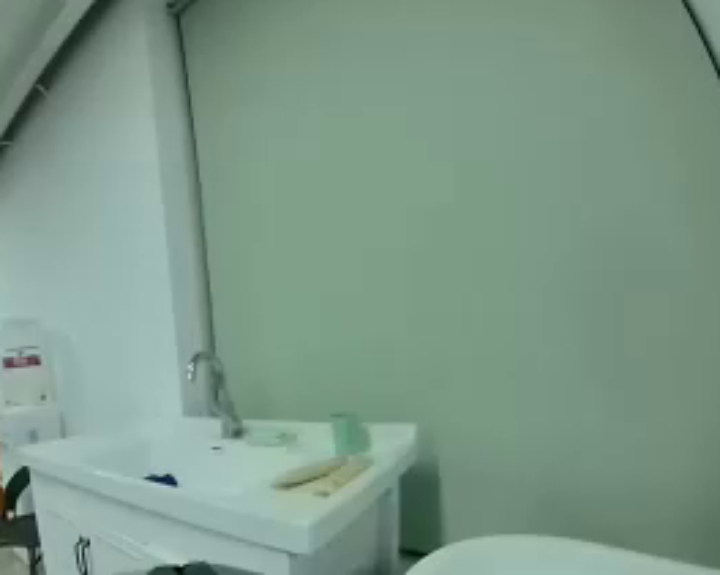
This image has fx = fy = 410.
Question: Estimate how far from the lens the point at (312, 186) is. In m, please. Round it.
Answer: 1.25m

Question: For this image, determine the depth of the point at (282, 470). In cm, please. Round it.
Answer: 81cm

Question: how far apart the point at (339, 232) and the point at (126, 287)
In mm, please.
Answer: 826mm

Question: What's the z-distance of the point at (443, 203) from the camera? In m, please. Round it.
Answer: 1.09m

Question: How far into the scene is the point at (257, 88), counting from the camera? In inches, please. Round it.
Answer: 54in

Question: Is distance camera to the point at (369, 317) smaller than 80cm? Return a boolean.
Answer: False

